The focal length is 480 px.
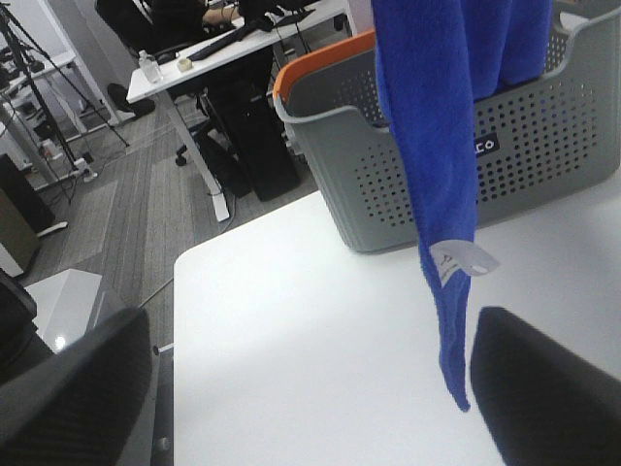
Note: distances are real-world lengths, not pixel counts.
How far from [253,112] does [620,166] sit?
1798 millimetres

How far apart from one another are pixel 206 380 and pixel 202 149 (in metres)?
2.107

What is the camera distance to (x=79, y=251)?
284.6 centimetres

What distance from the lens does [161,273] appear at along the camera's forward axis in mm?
2306

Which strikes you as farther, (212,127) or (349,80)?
(212,127)

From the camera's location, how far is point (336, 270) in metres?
0.587

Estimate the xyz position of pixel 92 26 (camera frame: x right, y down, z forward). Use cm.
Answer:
(-203.8, -177.3, 458.5)

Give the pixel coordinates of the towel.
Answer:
[437,146]

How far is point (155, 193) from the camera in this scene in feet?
10.276

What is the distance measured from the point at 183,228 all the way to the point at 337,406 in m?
2.267

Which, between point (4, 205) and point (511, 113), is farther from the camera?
point (4, 205)

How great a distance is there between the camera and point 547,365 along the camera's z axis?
0.293 feet

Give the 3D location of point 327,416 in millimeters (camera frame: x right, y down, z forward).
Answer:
(15, 175, 428)

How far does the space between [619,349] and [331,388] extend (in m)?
0.239

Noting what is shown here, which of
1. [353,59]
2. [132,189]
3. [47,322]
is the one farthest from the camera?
[132,189]

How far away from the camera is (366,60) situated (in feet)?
2.109

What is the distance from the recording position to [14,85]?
12.698 feet

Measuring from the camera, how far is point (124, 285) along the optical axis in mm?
2337
